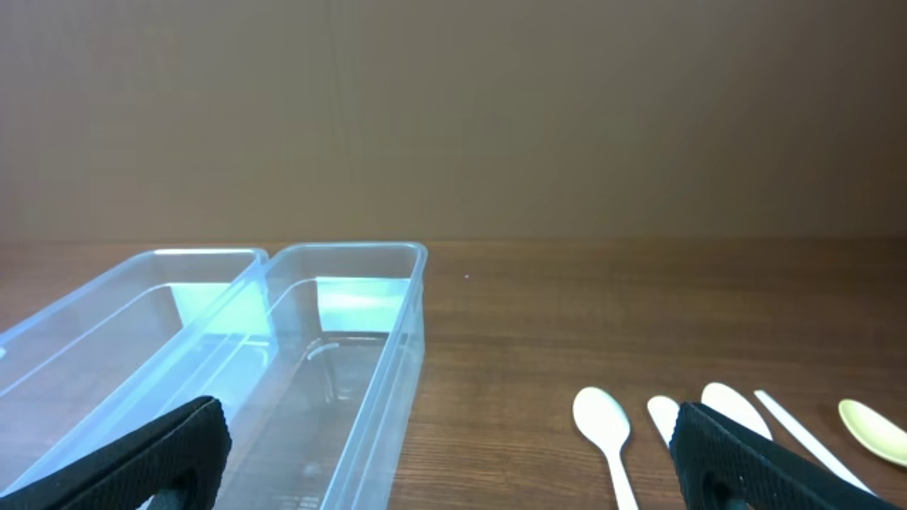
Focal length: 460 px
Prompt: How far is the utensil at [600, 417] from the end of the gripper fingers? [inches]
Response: About 10.7 inches

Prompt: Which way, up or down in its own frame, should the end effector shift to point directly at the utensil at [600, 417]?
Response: Down

